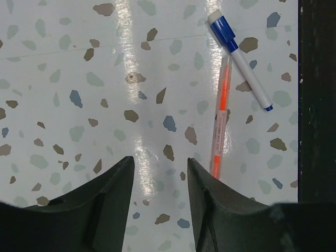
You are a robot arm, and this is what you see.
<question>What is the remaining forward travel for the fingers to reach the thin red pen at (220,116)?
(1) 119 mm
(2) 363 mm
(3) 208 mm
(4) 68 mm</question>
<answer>4</answer>
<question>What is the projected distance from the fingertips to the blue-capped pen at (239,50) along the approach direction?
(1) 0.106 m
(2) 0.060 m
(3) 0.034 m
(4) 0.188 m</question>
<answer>1</answer>
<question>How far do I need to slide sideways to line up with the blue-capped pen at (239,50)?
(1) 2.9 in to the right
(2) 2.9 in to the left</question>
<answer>1</answer>
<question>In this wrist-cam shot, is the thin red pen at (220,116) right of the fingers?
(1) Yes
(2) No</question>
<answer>1</answer>
